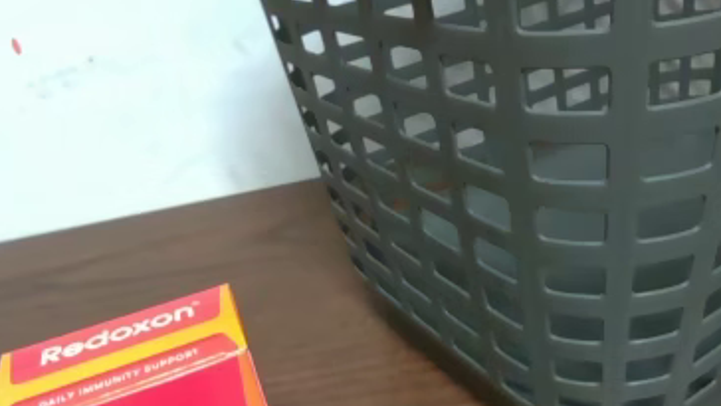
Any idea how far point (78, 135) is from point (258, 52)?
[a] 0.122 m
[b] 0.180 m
b
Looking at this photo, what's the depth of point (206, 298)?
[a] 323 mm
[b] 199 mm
b
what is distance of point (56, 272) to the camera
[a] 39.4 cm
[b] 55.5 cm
b
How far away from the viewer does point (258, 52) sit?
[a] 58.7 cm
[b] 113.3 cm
a
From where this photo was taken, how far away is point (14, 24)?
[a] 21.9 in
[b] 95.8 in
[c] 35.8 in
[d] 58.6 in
a
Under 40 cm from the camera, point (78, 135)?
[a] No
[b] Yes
a
